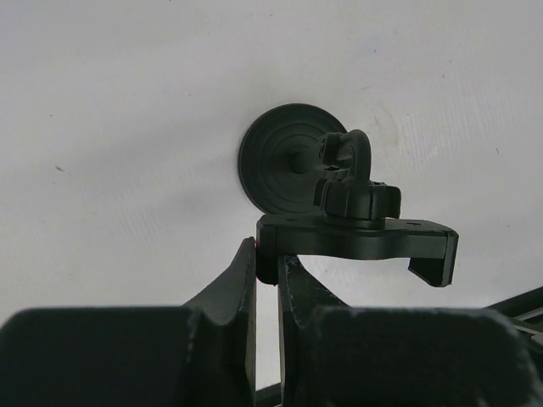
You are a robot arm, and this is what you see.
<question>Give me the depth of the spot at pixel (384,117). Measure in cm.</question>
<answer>33.3cm</answer>
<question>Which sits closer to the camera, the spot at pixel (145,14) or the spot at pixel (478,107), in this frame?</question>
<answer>the spot at pixel (145,14)</answer>
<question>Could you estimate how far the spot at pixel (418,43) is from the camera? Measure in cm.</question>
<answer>32.9cm</answer>
